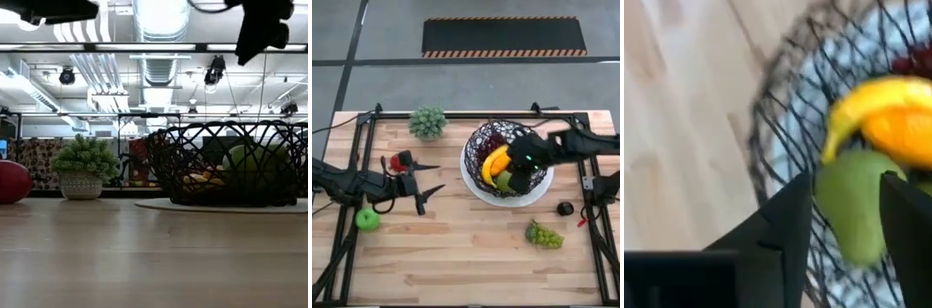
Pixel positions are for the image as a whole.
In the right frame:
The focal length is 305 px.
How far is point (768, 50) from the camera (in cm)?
35.2
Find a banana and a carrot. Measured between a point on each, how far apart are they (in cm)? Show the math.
Banana: at (919, 97), depth ≈ 27.8 cm
Carrot: at (924, 139), depth ≈ 26.7 cm
Offset in the image plane ≈ 3.8 cm
Depth offset = 27.8 - 26.7 = 1.1 cm
Straight-line distance = √(offset in the image plane² + depth offset²) = √(3.8² + 1.1²) = 4.0 cm
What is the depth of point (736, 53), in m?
0.35
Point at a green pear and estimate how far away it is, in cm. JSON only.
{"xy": [852, 204], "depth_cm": 23.7}
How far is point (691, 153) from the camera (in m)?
0.34
